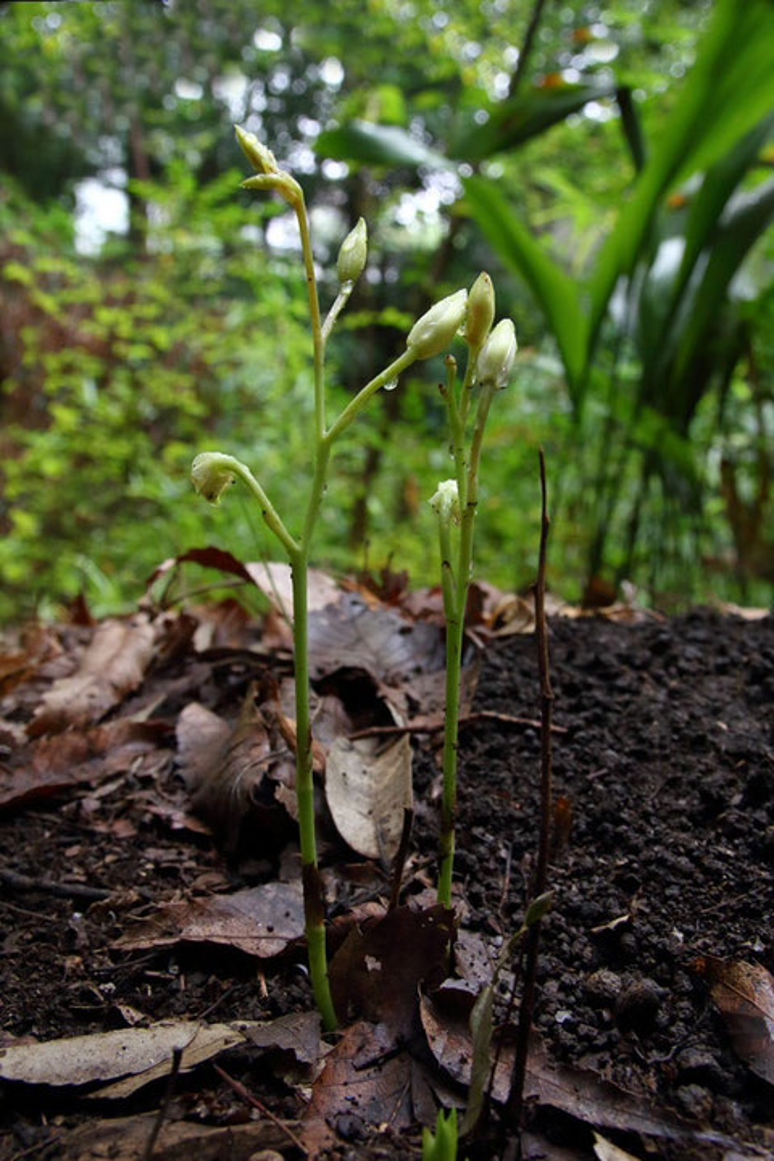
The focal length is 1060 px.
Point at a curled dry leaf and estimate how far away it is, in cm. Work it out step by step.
Pixel: (228, 921)
Edge pixels: (121, 936), (302, 913)
Apparent size = √((302 - 121)² + (936 - 913)²) = 182 px
Real size ≈ 4.8 cm
Depth = focal length × real size / apparent size = 1060 × 4.8 / 182 = 28.0 cm
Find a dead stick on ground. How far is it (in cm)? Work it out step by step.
Pixel: (545, 816)
Edge pixels: (516, 1131), (540, 449)
Apparent size = √((540 - 516)² + (1131 - 449)²) = 682 px
Real size ≈ 14.0 cm
Depth = focal length × real size / apparent size = 1060 × 14.0 / 682 = 21.8 cm
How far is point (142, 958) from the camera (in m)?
0.275
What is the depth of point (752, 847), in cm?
28.9
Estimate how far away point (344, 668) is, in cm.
38.6
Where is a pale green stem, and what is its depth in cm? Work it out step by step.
Pixel: (457, 647)
Edge pixels: (442, 903), (466, 376)
Apparent size = √((466 - 442)² + (903 - 376)²) = 528 px
Real size ≈ 12.0 cm
Depth = focal length × real size / apparent size = 1060 × 12.0 / 528 = 24.1 cm
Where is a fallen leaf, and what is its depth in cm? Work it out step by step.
Pixel: (553, 1084)
Edge pixels: (424, 1029), (731, 1142)
Apparent size = √((731 - 424)² + (1142 - 1029)²) = 327 px
Real size ≈ 7.0 cm
Depth = focal length × real size / apparent size = 1060 × 7.0 / 327 = 22.7 cm
